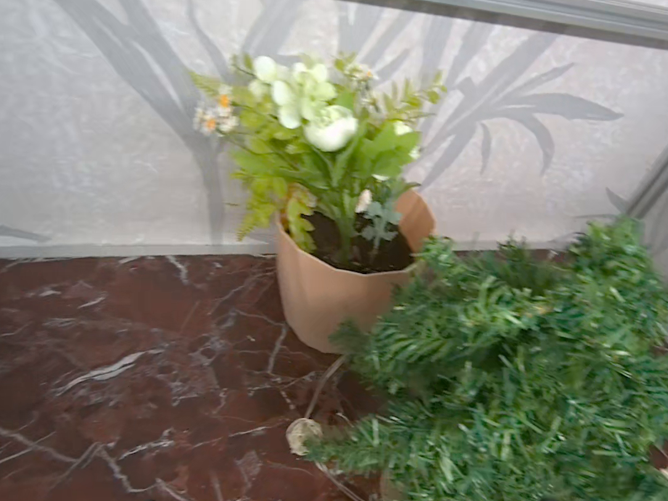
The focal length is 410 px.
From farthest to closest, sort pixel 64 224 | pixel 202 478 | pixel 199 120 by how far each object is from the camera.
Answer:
pixel 64 224, pixel 202 478, pixel 199 120

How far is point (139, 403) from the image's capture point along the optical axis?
0.491m

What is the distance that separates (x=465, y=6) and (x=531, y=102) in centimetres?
19.3

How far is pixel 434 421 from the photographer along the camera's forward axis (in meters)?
0.280

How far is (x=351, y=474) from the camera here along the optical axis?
469mm

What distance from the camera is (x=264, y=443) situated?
480 mm

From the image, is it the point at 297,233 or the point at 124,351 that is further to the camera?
the point at 124,351

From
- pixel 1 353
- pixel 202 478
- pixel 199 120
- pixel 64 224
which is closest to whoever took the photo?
pixel 199 120

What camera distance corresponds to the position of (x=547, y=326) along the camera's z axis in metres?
0.199

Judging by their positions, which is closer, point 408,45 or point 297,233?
point 297,233

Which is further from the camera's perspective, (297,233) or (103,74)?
(103,74)

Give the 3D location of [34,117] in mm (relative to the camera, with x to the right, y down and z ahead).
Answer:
(-367, -150, 535)

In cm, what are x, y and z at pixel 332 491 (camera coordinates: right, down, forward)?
(-0.2, 25.8, 45.3)

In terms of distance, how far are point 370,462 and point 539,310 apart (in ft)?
0.487

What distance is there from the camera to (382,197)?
53.9 centimetres

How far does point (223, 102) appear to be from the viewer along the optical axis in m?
0.361

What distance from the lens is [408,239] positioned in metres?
0.573

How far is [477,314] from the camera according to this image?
194 mm

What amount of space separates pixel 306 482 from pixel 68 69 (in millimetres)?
525

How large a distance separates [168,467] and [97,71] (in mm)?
438

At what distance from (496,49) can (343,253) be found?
35.1 centimetres

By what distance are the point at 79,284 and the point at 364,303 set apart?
0.413m

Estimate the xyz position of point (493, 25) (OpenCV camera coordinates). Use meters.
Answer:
(0.214, -0.277, 0.570)
